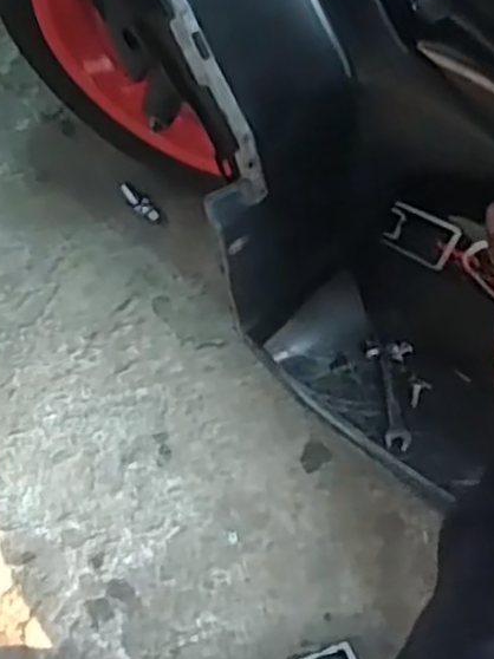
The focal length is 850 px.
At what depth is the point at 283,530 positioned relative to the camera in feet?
2.922

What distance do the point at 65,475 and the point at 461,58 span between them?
64.8 centimetres

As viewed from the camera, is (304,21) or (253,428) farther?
(253,428)

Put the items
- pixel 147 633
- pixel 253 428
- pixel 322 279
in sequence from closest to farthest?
pixel 322 279 < pixel 147 633 < pixel 253 428

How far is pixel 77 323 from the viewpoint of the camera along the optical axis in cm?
103.7

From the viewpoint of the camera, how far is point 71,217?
1128 millimetres

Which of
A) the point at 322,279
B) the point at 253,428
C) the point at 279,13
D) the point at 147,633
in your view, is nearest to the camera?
the point at 279,13

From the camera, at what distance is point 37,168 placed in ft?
3.869

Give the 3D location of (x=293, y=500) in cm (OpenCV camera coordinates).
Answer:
(4.8, 18.1, 91.4)

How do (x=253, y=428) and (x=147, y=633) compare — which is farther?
(x=253, y=428)

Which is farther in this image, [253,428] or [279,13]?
[253,428]

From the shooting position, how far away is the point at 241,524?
89.6 centimetres

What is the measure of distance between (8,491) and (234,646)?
293 mm

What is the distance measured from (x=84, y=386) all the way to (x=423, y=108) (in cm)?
61.2

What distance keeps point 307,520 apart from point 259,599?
9.7cm

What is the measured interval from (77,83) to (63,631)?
624 mm

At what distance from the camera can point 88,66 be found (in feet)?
3.172

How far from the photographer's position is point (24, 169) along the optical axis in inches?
46.48

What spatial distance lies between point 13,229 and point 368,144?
0.705 m

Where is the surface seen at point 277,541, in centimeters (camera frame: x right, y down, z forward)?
(2.9, 21.8, 88.2)

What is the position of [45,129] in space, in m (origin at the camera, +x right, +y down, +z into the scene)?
(-0.298, -0.295, 1.219)

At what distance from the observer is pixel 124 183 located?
3.705 feet

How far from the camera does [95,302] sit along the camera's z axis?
105.4cm
